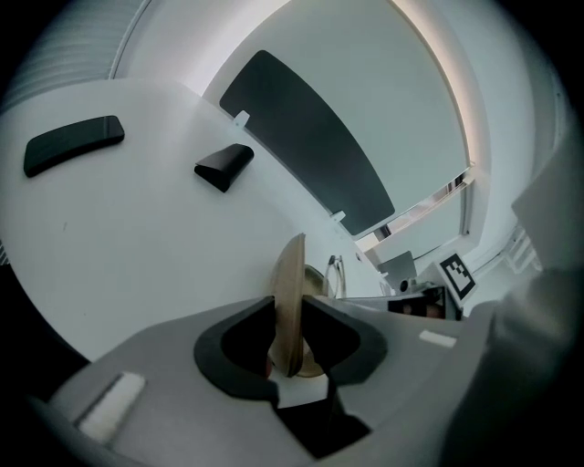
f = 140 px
Given the spot at pixel <301, 167> and the spot at pixel <276, 134>, the farther one from the lens is the spot at pixel <301, 167>.
The z-distance from the camera to the spot at pixel <246, 116> is thirty-seven centimetres.
Comparing how far the spot at pixel <376, 223> and the spot at pixel <286, 222> are from the camera, the nearer is the spot at pixel <286, 222>.
Measured from the camera, the closer of the spot at pixel <374, 182> and the spot at pixel <166, 280> is the spot at pixel <166, 280>.
